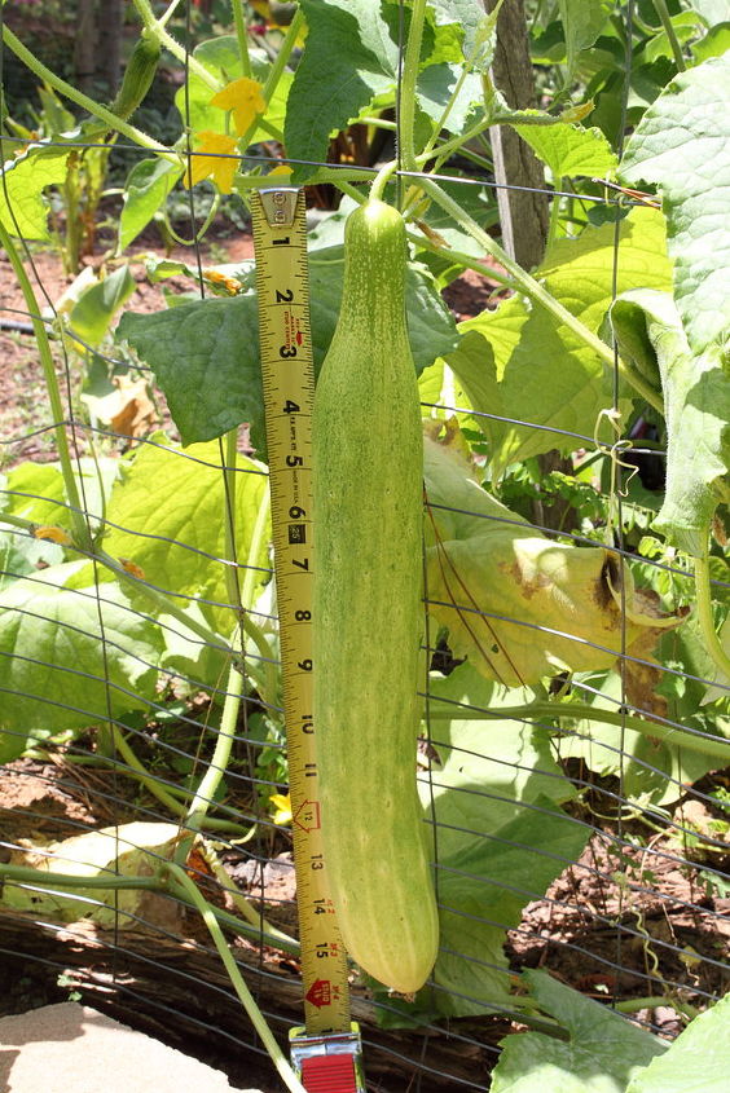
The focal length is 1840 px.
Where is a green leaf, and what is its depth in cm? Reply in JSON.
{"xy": [487, 840], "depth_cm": 102.0}
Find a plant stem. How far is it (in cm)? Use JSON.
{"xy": [541, 294], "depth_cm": 89.6}
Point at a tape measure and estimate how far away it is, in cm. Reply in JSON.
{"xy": [297, 615], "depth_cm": 94.1}
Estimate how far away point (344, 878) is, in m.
0.850
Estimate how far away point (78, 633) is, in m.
1.121
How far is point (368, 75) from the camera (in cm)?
90.4
